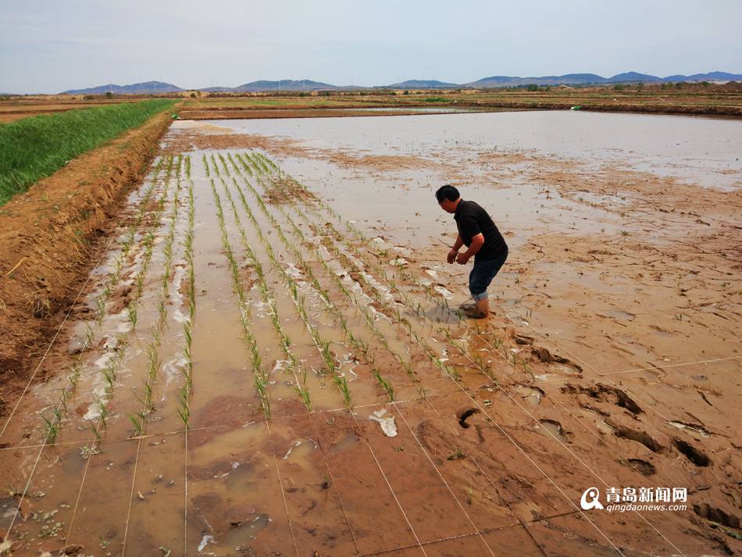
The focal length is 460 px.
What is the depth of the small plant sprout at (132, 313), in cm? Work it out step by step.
Edge pixels: (131, 300), (132, 331)
Real span ≈ 33.1 cm
Span in pixels = sqrt((132 - 131)^2 + (331 - 300)^2) = 31 px
Depth = focal length * real span / span in pixels = 460 * 33.1 / 31 = 491.2 cm
